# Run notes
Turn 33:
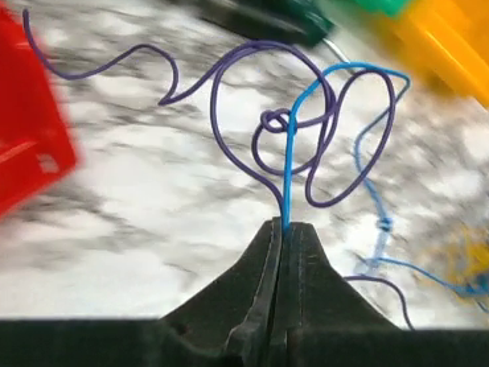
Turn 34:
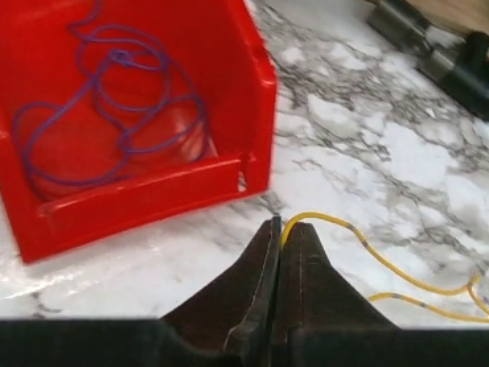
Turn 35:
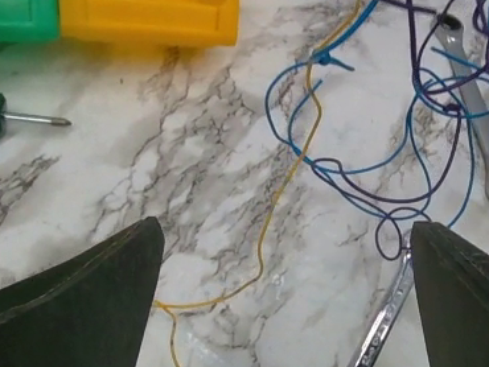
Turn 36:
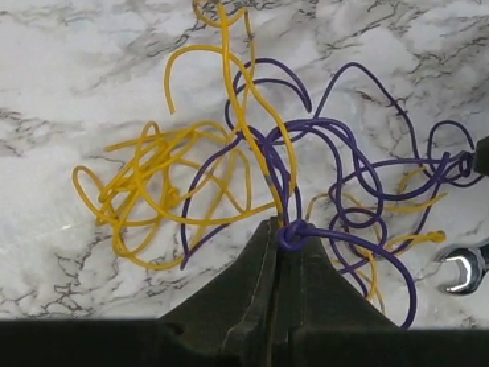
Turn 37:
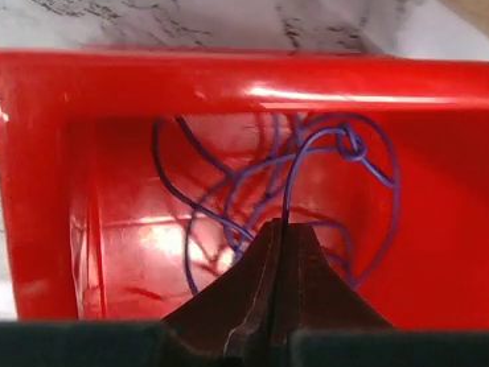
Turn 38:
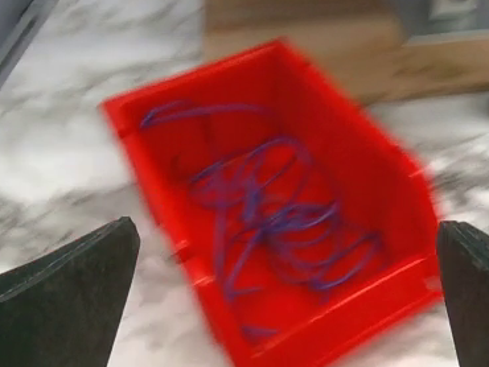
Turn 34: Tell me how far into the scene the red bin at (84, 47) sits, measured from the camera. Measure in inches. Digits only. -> 11.4
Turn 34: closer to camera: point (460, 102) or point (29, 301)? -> point (29, 301)
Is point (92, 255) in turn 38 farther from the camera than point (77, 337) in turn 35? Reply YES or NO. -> YES
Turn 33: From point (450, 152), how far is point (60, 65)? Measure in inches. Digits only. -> 12.5
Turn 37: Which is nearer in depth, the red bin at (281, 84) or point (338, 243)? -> red bin at (281, 84)
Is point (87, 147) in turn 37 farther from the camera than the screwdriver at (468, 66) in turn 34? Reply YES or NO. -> NO
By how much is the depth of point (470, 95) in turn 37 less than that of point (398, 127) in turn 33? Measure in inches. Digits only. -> 12.6
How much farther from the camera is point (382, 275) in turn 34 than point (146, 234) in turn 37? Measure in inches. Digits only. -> 5.4
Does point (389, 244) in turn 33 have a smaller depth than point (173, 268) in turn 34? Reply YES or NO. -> NO
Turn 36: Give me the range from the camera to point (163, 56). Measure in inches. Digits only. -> 9.6
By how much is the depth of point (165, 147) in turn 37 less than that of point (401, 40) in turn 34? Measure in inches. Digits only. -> 7.4
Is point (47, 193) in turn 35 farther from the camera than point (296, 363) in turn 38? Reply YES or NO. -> YES
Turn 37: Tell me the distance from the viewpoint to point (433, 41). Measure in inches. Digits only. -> 7.0
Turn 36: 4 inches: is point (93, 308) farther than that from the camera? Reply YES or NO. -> YES
